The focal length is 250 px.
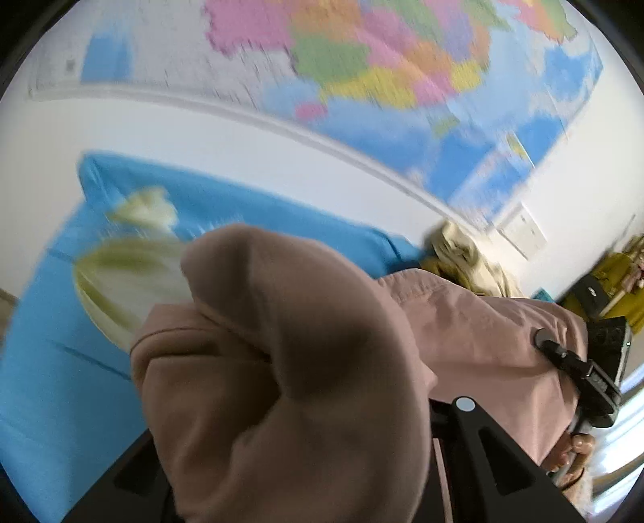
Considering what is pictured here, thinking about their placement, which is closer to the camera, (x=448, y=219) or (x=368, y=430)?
(x=368, y=430)

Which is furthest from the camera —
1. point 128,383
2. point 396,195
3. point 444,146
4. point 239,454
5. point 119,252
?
point 396,195

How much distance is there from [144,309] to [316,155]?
0.27m

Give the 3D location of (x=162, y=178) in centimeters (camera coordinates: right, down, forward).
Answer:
(-21.7, -13.4, 26.6)

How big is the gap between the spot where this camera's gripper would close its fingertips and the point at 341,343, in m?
0.07

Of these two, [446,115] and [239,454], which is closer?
[239,454]

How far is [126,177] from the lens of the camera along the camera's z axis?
9.61 inches

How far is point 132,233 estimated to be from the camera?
0.23 meters

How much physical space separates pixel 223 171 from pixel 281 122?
10.3cm

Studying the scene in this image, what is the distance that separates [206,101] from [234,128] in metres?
0.05

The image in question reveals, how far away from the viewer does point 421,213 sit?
394 millimetres

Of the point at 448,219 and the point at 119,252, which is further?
the point at 448,219

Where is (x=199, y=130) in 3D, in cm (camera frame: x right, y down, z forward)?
(-15.5, -18.5, 24.5)

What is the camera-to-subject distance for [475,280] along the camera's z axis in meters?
0.35

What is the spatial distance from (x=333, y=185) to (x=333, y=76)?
158 millimetres

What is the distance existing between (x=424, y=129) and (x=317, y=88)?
151 millimetres

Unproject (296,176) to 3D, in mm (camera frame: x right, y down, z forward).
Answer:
(-36, -138, 320)

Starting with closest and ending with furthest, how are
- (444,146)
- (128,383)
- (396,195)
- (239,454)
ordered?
(239,454), (128,383), (444,146), (396,195)

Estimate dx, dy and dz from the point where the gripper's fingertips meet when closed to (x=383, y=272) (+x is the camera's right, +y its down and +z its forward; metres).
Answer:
(0.114, -0.043, 0.316)

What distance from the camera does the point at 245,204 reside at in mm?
323

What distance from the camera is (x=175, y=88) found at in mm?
193

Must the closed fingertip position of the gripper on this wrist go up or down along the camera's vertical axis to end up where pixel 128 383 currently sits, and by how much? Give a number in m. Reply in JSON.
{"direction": "down", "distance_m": 0.055}

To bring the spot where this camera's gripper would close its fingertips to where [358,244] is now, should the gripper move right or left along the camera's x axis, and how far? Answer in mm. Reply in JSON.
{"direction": "right", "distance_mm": 60}

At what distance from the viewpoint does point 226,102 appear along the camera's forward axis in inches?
8.86

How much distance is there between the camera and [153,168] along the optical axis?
0.26 meters

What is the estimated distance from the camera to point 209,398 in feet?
0.18

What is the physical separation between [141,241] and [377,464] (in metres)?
0.30
